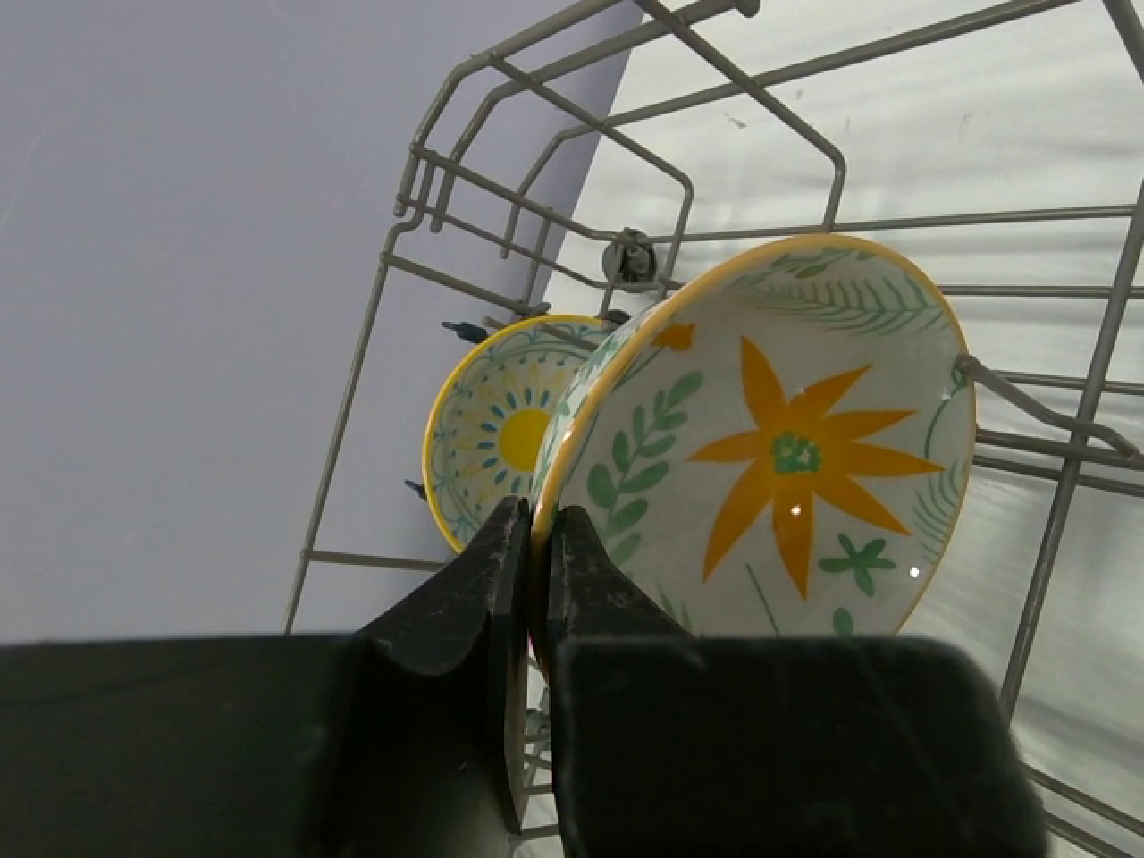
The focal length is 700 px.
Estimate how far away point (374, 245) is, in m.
0.454
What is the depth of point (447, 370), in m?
0.513
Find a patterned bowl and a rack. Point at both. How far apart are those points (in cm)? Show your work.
Patterned bowl: pixel (494, 406), depth ≈ 33.3 cm
Rack: pixel (426, 210), depth ≈ 33.2 cm
Offset in the image plane ≈ 9.9 cm
Depth offset = 33.3 - 33.2 = 0.1 cm
Total distance = √(offset in the image plane² + depth offset²) = √(9.9² + 0.1²) = 9.9 cm
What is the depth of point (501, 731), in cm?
8.0
